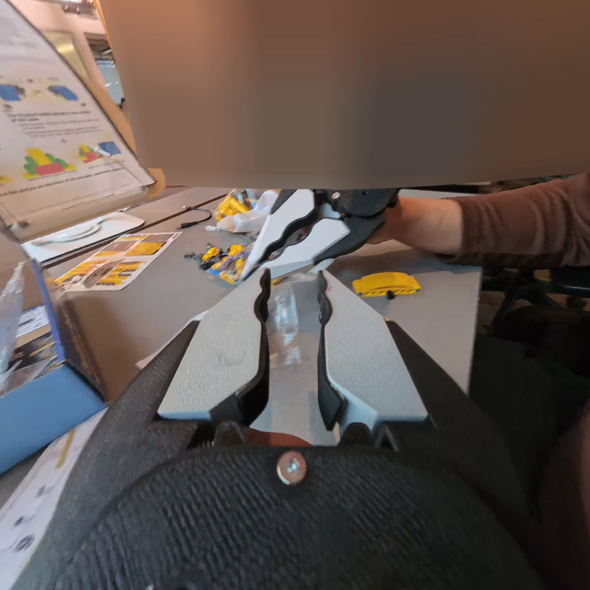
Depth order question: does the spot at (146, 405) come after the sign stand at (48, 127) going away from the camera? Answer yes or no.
no
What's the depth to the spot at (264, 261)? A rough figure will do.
about 22 centimetres
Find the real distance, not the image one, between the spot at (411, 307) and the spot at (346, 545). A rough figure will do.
about 25 centimetres
